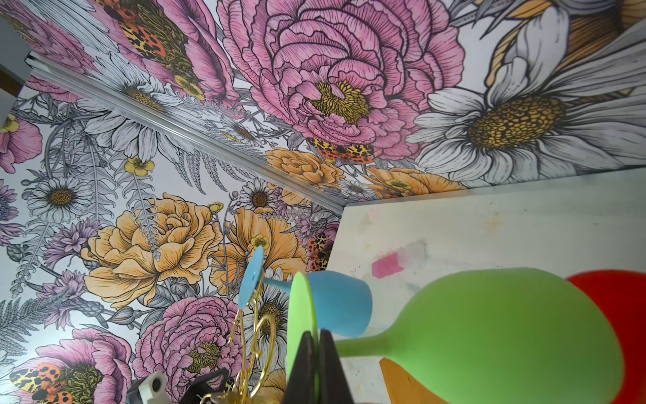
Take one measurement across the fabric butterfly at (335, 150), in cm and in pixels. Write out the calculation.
Real span: about 14.1 cm
Opposite edges: (315, 148), (372, 155)
Span in pixels = sqrt((372 - 315)^2 + (155 - 148)^2) = 57 px
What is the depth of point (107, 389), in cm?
62.4
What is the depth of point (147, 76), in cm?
50.3
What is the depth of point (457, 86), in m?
0.270
